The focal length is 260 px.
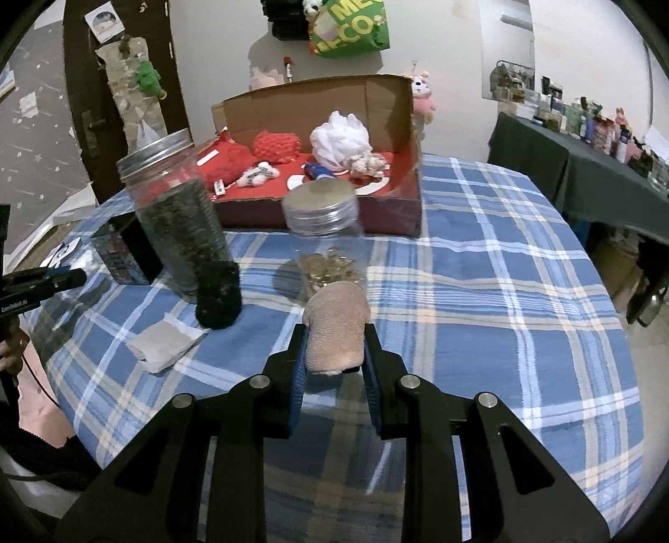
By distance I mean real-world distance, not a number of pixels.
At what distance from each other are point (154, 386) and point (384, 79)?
1.550 ft

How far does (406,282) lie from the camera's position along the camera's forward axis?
181mm

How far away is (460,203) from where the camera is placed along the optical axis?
26.1cm

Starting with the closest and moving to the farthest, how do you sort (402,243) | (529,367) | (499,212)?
(529,367) → (402,243) → (499,212)

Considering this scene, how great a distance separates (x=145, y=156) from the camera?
112 mm

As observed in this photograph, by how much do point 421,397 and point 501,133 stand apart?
1.290 meters

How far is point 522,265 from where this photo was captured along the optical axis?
0.176 m

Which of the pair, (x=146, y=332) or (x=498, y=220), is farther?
(x=498, y=220)

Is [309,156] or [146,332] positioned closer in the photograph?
[146,332]

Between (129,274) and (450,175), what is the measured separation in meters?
0.421

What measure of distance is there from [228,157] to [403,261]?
390mm

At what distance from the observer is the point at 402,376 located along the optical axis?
80mm

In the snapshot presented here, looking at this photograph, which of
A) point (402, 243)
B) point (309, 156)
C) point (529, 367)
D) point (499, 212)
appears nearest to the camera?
point (529, 367)

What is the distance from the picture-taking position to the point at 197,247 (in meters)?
0.165

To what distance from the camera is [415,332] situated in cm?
14.8

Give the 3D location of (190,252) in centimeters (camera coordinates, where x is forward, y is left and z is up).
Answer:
(16.2, 10.0, 1.0)

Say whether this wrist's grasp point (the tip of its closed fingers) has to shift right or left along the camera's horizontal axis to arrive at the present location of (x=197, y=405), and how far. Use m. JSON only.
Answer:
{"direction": "left", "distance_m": 0.044}

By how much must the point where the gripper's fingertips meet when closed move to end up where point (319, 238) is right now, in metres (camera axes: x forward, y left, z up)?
(0.002, 0.008, 0.051)

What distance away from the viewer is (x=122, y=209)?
1.341ft

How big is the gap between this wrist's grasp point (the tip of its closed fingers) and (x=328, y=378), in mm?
26

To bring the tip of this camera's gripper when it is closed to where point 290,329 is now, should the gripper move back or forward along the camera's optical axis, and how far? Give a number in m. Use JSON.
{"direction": "forward", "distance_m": 0.034}

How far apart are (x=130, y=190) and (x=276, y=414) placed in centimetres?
16.0

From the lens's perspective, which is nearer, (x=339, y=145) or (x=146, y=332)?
(x=146, y=332)

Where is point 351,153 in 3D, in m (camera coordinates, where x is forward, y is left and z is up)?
(0.343, -0.028, 0.161)

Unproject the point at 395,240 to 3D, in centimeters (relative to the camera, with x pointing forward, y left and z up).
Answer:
(21.9, -5.5, 2.2)

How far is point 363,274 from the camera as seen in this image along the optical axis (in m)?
0.162

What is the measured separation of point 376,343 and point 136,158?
163 millimetres
